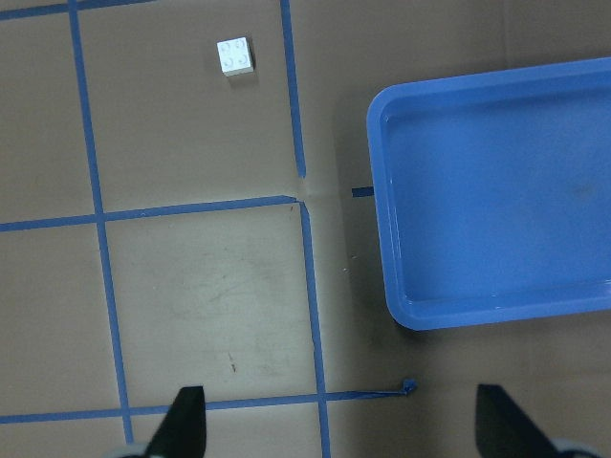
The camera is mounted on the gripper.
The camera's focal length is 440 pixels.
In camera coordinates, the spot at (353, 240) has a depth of 51.5 centimetres.
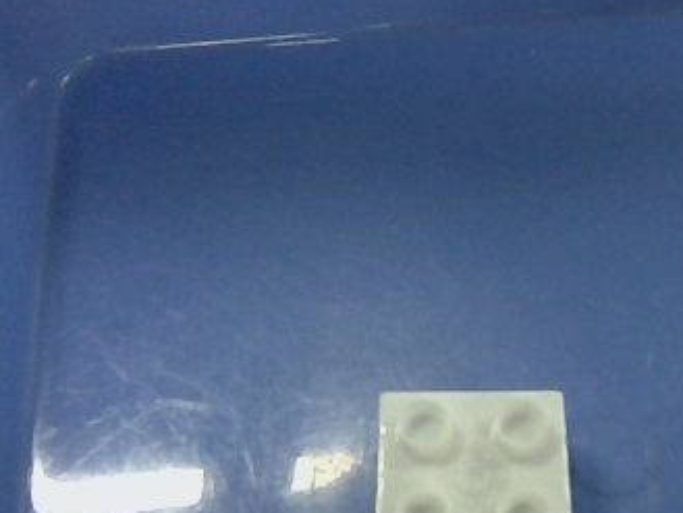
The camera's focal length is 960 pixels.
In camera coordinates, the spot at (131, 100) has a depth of 23.4 centimetres.
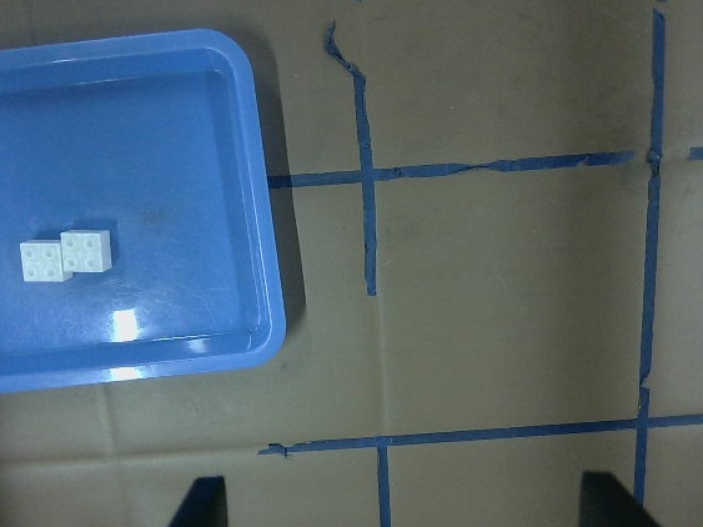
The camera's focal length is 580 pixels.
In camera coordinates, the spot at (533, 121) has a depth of 46.7 centimetres.
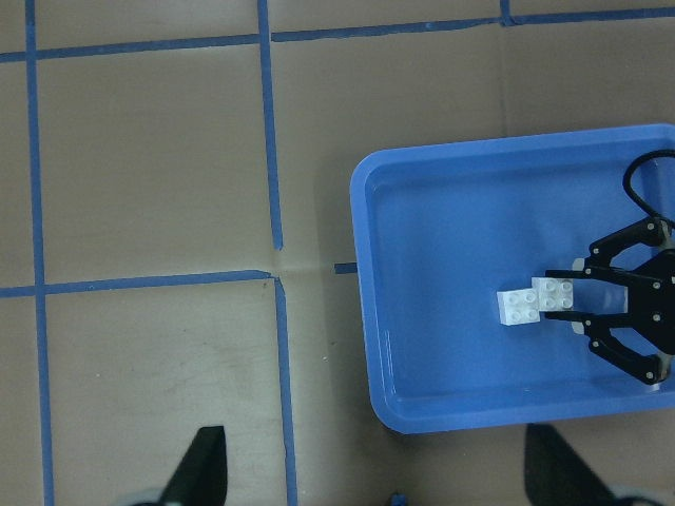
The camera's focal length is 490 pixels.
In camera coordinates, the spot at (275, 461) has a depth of 48.5 centimetres.
